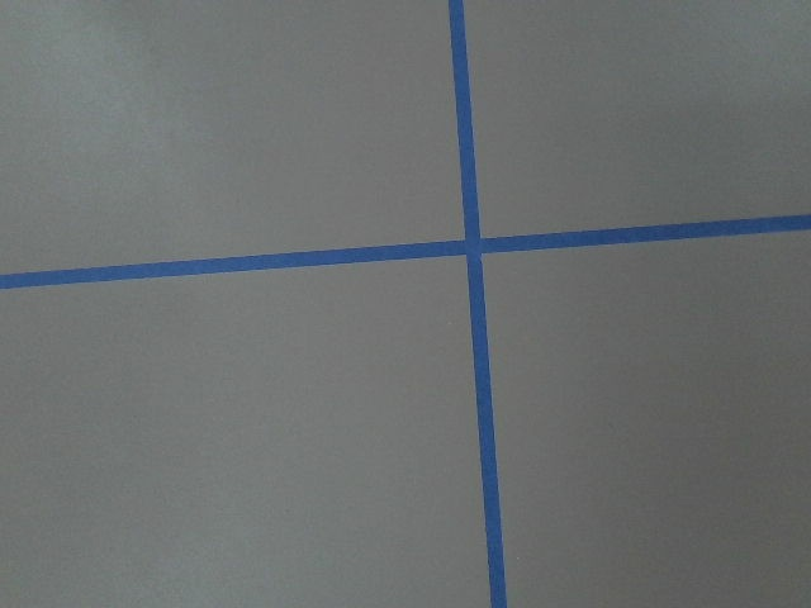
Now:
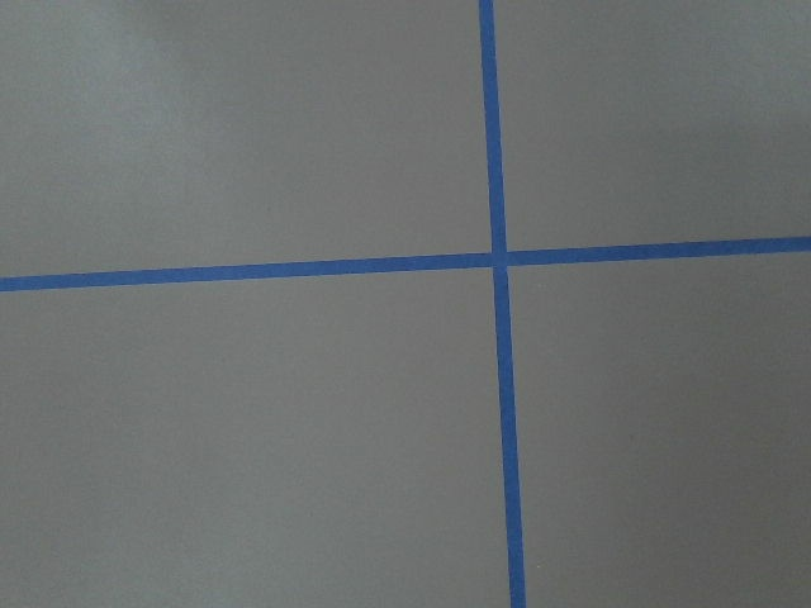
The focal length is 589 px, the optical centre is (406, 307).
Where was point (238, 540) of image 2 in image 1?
[214, 538]
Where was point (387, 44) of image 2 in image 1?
[353, 27]
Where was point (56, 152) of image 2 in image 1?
[18, 147]
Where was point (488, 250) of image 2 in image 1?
[461, 237]
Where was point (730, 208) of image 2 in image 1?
[709, 188]
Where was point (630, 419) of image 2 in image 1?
[609, 407]
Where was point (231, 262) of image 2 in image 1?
[199, 256]
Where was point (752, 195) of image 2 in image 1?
[731, 175]
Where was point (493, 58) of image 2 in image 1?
[463, 39]
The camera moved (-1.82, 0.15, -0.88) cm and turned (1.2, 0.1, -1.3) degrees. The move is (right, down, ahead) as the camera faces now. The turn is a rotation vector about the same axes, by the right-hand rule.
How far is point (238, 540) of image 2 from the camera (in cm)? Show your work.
Same point in image 1: (214, 538)
Lens distortion: small
With the camera's turn undone = (214, 538) rotated by (-1.2, -0.1, 1.3) degrees = (206, 548)
Parallax in x = 206 - 238 = -32 px
Pixels from centre = 206 - 406 = -200 px
Depth = (focal length * move right - pixels from centre * move ahead) / parallax = (589 * (-1.82) - (-200) * (-0.88)) / (-32) = (-1071.98 - 176) / (-32) = -1247.98 / (-32) = 39.0 cm
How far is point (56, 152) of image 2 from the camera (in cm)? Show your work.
Same point in image 1: (18, 147)
Lens distortion: small
With the camera's turn undone = (18, 147) rotated by (-1.2, -0.1, 1.3) degrees = (22, 151)
Parallax in x = 22 - 56 = -34 px
Pixels from centre = 22 - 406 = -384 px
Depth = (focal length * move right - pixels from centre * move ahead) / parallax = (589 * (-1.82) - (-384) * (-0.88)) / (-34) = (-1071.98 - 337.92) / (-34) = -1409.9 / (-34) = 41.5 cm
